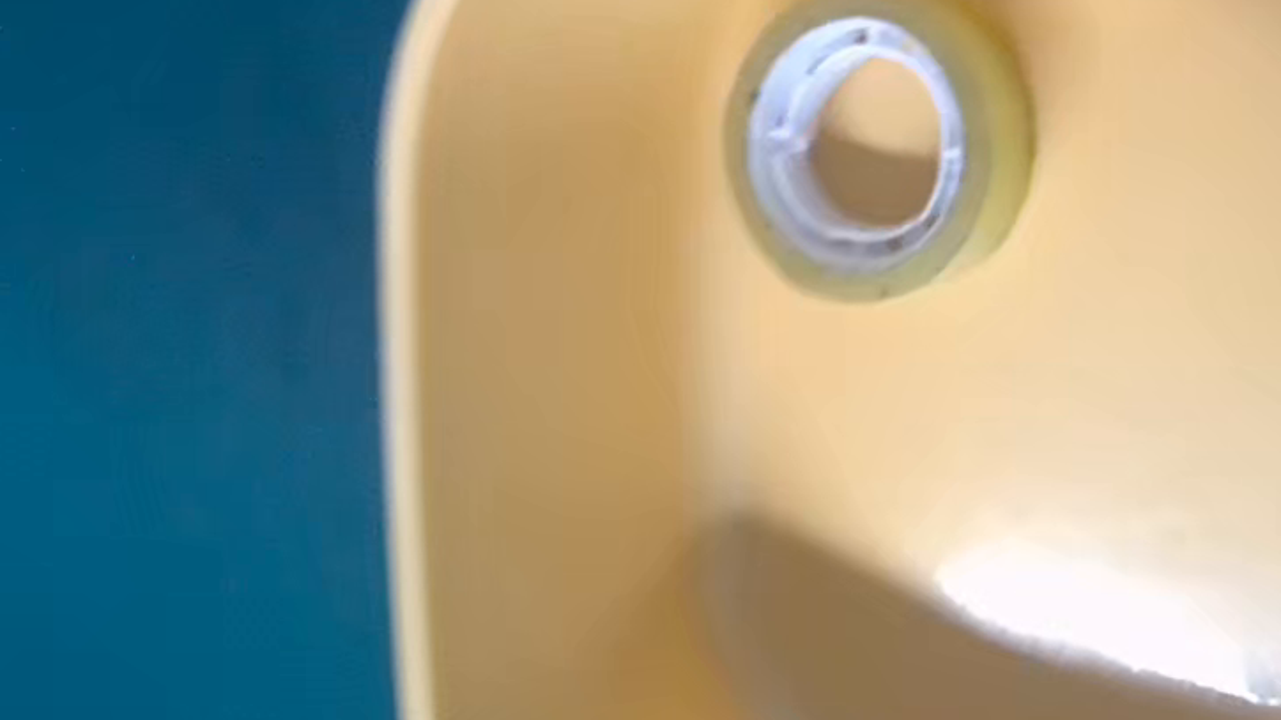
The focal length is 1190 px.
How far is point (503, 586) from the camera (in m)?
0.166
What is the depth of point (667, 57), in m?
0.176
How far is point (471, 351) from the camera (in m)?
0.161
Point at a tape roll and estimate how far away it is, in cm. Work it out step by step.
Pixel: (866, 29)
Edges: (732, 176), (1027, 103)
Size in pixels = sqrt((1027 - 732)^2 + (176 - 103)^2) = 304 px
Actual size: about 4.3 cm
Distance from the camera = focal length * actual size / size in pixels = 1190 * 4.3 / 304 = 16.8 cm
